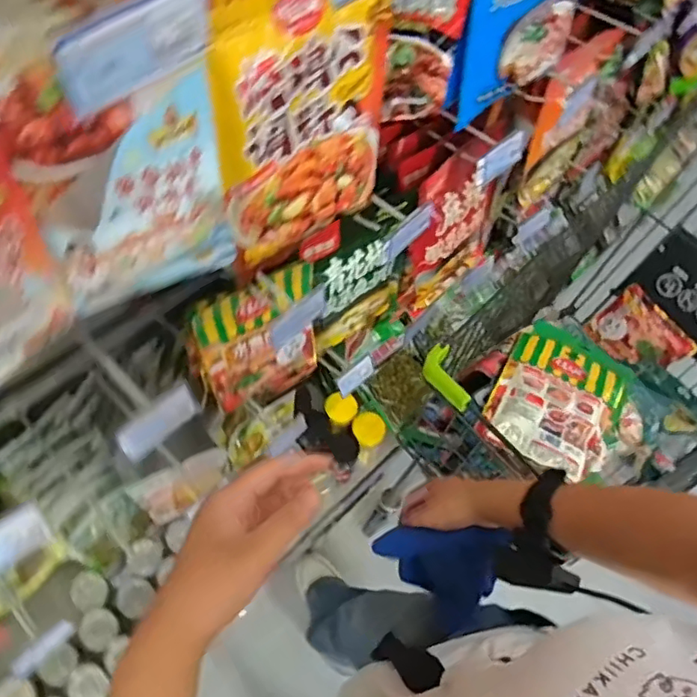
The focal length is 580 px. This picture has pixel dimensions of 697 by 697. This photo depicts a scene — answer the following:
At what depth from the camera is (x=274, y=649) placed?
47.00 inches

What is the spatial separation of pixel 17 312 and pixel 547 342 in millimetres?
719

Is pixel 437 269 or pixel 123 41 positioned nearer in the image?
pixel 123 41

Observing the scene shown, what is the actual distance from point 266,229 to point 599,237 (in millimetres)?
1423

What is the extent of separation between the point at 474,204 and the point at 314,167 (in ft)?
1.551

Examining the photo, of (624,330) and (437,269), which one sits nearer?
(437,269)

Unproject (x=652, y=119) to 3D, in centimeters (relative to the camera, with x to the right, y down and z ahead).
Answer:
(80.7, -61.0, 160.9)

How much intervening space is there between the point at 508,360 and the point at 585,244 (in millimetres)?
957

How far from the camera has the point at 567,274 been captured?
1657 mm

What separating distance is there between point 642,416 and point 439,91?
22.21 inches

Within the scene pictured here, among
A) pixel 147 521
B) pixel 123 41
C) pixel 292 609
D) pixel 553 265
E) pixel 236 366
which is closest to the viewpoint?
pixel 123 41

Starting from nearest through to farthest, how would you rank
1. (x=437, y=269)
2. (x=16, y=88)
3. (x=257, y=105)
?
(x=16, y=88)
(x=257, y=105)
(x=437, y=269)

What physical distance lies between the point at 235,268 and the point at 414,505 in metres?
0.327

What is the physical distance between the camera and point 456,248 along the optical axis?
37.37 inches

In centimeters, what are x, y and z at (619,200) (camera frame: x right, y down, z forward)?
(79.2, -43.2, 176.2)

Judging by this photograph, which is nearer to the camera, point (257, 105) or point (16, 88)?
point (16, 88)

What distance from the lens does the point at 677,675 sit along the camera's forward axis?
0.207m

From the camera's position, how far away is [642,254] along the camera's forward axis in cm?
110.2

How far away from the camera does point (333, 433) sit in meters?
1.266

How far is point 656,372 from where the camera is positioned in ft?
3.714

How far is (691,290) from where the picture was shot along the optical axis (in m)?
1.064

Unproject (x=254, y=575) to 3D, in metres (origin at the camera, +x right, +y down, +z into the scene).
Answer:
(-0.054, 0.131, 0.330)

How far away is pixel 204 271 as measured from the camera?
1.580 feet
